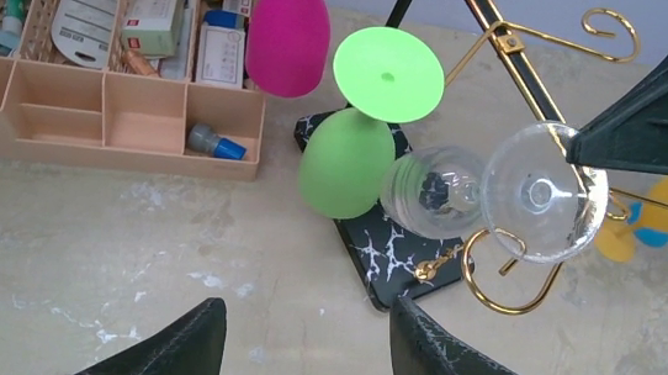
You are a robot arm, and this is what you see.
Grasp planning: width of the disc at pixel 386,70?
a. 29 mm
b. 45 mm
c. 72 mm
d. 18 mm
c
